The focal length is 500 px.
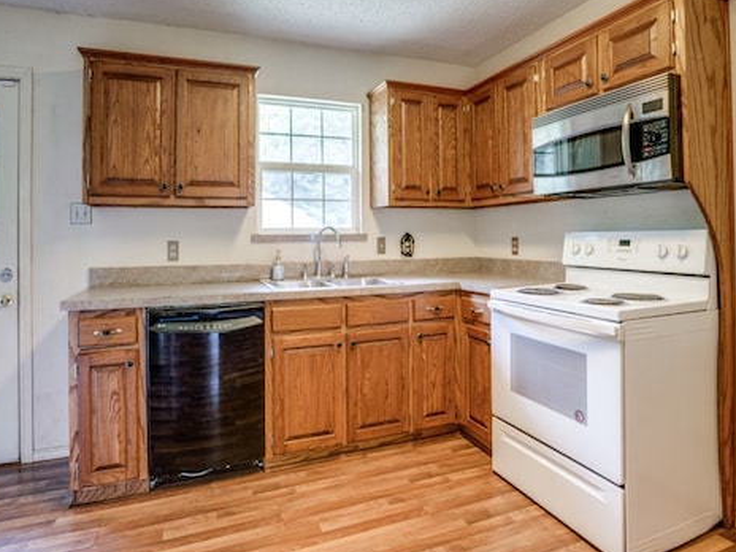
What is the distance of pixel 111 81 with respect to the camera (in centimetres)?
244

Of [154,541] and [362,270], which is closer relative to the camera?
[154,541]

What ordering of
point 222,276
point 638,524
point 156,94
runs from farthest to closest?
1. point 222,276
2. point 156,94
3. point 638,524

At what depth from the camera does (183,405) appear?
2334mm

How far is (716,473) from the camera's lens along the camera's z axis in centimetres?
217

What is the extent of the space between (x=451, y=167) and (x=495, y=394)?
150 cm

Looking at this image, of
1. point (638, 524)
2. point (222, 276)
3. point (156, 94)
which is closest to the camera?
point (638, 524)

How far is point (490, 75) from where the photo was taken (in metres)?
3.35

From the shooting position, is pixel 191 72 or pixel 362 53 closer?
pixel 191 72

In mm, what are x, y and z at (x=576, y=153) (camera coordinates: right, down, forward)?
(984, -591, 2404)

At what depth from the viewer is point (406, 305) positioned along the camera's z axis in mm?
2795

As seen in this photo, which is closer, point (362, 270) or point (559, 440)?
point (559, 440)

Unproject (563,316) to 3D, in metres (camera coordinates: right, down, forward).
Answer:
(0.79, 0.16, 2.10)

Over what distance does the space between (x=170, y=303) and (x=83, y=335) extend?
1.29 ft

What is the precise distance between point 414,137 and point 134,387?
2164 millimetres

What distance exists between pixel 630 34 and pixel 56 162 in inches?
114

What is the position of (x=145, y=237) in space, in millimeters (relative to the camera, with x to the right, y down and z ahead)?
(-1303, -230, 2806)

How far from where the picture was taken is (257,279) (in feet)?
9.97

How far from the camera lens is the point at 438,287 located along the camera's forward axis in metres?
2.88

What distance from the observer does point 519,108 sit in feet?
9.38

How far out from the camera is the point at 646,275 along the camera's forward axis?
2.32m

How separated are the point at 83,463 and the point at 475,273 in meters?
2.62

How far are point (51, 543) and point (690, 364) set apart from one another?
103 inches
